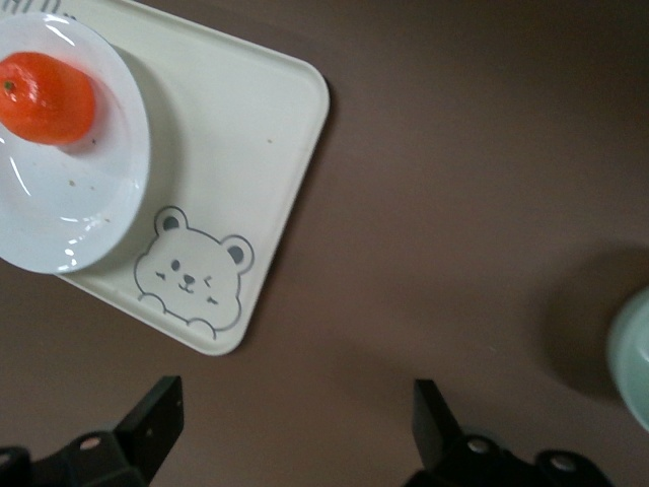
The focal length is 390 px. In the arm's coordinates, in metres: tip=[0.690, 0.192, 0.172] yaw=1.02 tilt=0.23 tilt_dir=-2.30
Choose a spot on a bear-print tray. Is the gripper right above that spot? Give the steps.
Bear-print tray: pixel (237, 109)
Going straight down, the gripper lands at: (357, 300)
Gap right in the picture ≈ -0.102 m
Gap up in the picture ≈ 0.164 m
Picture right, in the arm's axes = (cos(yaw), sin(yaw)) = (cos(1.02), sin(1.02)) = (0.523, 0.852)
Picture up, in the arm's axes = (-sin(yaw), cos(yaw)) = (-0.852, 0.523)
Move = gap right × picture right + gap up × picture up = -0.102 × (0.523, 0.852) + 0.164 × (-0.852, 0.523) = (-0.193, -0.001) m
Target = tip + move = (0.690, 0.192) + (-0.193, -0.001) = (0.497, 0.191) m
Distance to move = √((-0.193)² + (-0.001)²) = 0.193 m
Lined up (within 0.02 m)? 0.193 ≥ 0.02, so no
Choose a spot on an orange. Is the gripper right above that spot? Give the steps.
Orange: pixel (46, 93)
Going straight down, the gripper lands at: (357, 300)
Gap right in the picture ≈ -0.240 m
Gap up in the picture ≈ 0.171 m
Picture right, in the arm's axes = (cos(yaw), sin(yaw)) = (cos(1.02), sin(1.02)) = (0.523, 0.852)
Picture up, in the arm's axes = (-sin(yaw), cos(yaw)) = (-0.852, 0.523)
Move = gap right × picture right + gap up × picture up = -0.240 × (0.523, 0.852) + 0.171 × (-0.852, 0.523) = (-0.271, -0.115) m
Target = tip + move = (0.690, 0.192) + (-0.271, -0.115) = (0.419, 0.077) m
Distance to move = √((-0.271)² + (-0.115)²) = 0.294 m
Lined up (within 0.02 m)? 0.294 ≥ 0.02, so no
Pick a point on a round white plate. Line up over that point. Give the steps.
Round white plate: pixel (71, 198)
Going straight down, the gripper lands at: (357, 300)
Gap right in the picture ≈ -0.281 m
Gap up in the picture ≈ 0.092 m
Picture right, in the arm's axes = (cos(yaw), sin(yaw)) = (cos(1.02), sin(1.02)) = (0.523, 0.852)
Picture up, in the arm's axes = (-sin(yaw), cos(yaw)) = (-0.852, 0.523)
Move = gap right × picture right + gap up × picture up = -0.281 × (0.523, 0.852) + 0.092 × (-0.852, 0.523) = (-0.225, -0.191) m
Target = tip + move = (0.690, 0.192) + (-0.225, -0.191) = (0.465, 0.001) m
Distance to move = √((-0.225)² + (-0.191)²) = 0.295 m
Lined up before the move (within 0.02 m)? 0.295 ≥ 0.02, so no
